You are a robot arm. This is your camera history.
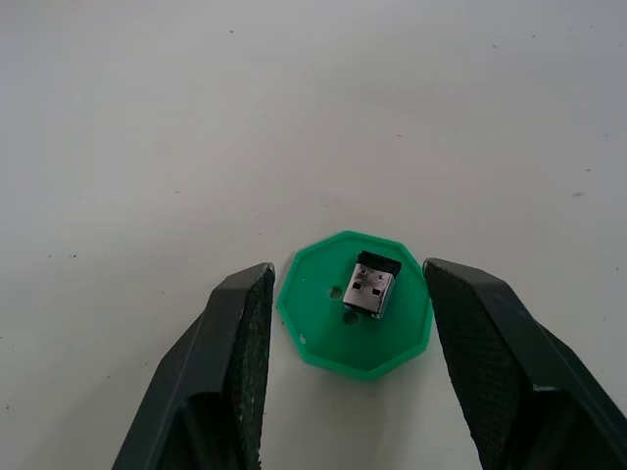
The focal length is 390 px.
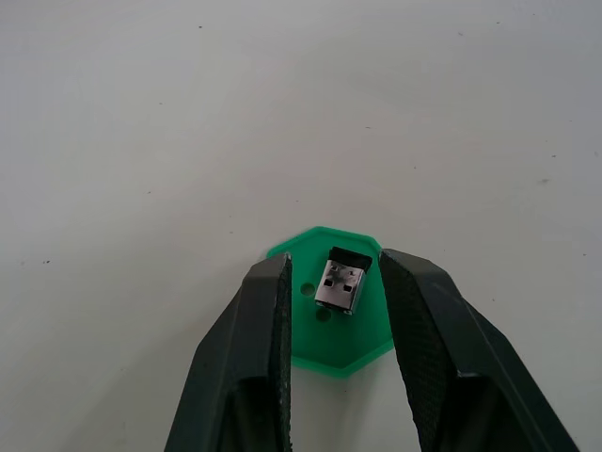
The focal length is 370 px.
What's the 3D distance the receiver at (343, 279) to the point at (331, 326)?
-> 15 millimetres
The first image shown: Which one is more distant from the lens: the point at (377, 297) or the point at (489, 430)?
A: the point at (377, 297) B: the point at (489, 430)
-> A
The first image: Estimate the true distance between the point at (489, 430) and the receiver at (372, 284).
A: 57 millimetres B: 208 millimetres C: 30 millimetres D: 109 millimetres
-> A
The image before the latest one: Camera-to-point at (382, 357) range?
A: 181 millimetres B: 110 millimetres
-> B
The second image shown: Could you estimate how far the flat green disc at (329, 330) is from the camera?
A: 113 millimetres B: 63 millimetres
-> A
